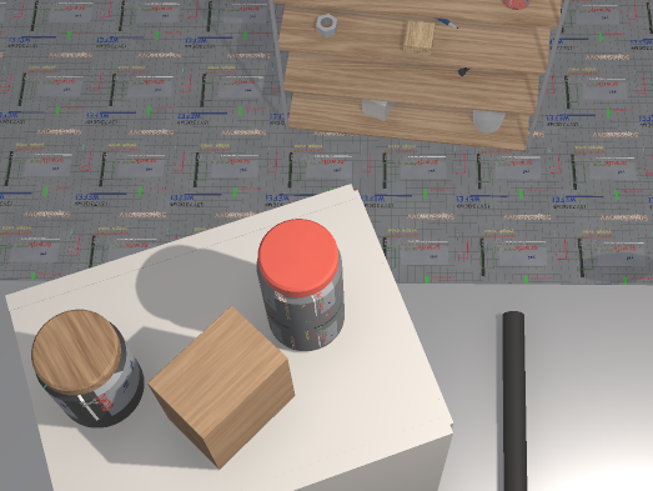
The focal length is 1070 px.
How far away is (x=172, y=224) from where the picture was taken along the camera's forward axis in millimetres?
2296

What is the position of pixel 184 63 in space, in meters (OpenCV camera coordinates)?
(-0.327, -0.419, 2.474)

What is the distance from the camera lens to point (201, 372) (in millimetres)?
788

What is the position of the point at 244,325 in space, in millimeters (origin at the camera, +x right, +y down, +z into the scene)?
(-62, 60, 803)

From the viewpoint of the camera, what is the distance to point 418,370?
0.882m

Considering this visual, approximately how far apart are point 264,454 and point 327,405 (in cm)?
6.5

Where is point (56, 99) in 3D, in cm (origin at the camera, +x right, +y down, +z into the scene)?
(-61.1, -33.1, 244.3)

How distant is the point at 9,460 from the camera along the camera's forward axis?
46.06 inches

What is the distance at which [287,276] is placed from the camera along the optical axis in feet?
2.566

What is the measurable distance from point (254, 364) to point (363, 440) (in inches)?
5.06

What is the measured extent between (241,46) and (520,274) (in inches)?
33.05

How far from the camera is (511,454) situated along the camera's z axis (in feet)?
3.702

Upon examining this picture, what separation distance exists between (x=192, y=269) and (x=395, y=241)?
1357 mm

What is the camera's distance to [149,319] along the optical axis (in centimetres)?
91.0

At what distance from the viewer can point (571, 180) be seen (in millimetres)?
2309

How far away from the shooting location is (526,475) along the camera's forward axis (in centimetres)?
112.3

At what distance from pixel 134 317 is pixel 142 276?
3.9 cm

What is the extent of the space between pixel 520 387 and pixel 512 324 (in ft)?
0.244
